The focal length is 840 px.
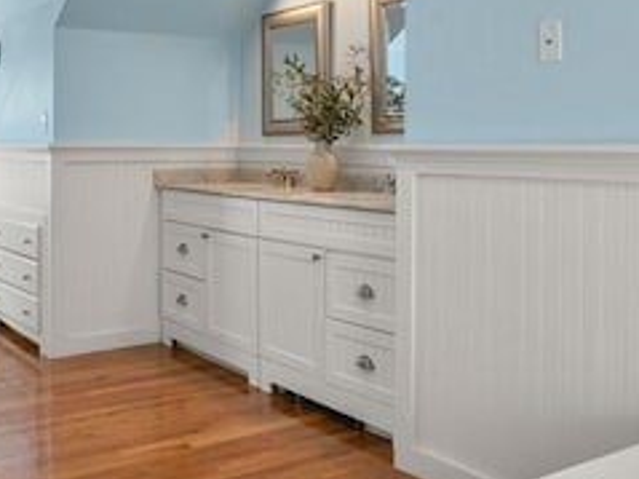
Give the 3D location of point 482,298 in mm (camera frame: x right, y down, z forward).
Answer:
(474, 170, 2620)

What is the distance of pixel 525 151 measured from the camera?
8.02 ft

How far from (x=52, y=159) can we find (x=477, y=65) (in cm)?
236

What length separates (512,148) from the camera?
8.11 ft

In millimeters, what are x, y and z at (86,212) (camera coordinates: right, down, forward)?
(-1214, -141, 4249)

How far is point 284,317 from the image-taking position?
3610 mm

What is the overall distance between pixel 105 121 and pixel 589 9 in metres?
2.70

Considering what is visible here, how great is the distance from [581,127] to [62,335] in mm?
2819

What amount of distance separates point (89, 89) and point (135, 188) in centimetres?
57

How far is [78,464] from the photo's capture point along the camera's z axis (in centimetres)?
284

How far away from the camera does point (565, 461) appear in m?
2.44

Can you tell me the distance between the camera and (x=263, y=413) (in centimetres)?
346

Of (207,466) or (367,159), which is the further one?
(367,159)

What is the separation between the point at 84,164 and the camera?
4230 millimetres

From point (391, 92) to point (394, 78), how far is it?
0.06 m

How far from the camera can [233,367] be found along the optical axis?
4014mm

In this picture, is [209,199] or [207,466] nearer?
[207,466]

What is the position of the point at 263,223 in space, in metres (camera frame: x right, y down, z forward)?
(-0.26, -0.08, 3.72)

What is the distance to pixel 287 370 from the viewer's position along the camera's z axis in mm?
3609

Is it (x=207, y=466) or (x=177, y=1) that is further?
(x=177, y=1)

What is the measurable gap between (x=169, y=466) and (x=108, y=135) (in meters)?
2.06
